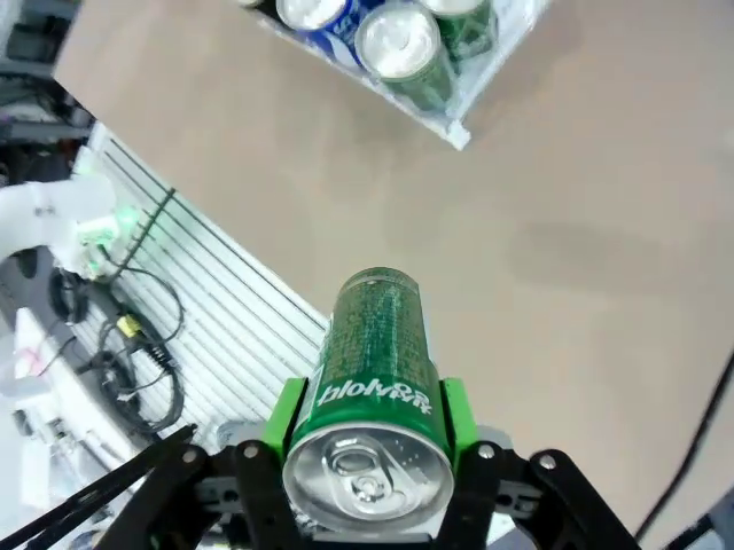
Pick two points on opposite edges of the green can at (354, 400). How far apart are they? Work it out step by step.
True span: about 4.1 cm
Edge pixels: (304, 402), (441, 397)
Span in the image = sqrt((441 - 304)^2 + (402 - 397)^2) = 137 px
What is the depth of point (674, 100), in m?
0.279
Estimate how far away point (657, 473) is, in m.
0.352
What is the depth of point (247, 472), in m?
0.093
